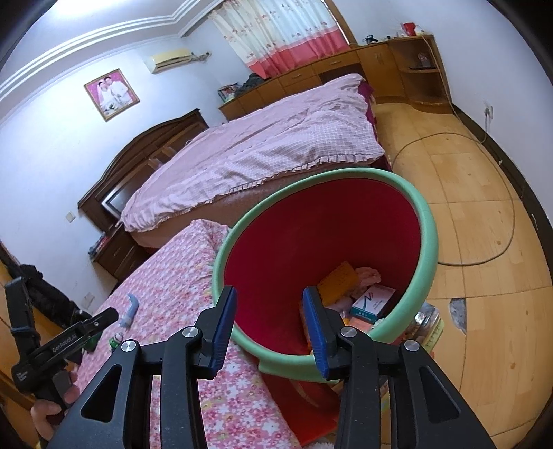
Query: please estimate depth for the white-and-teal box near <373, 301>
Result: 321 millimeters.
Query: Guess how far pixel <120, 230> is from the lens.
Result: The depth is 1548 millimeters.
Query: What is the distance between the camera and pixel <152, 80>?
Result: Maybe 2003 millimeters.
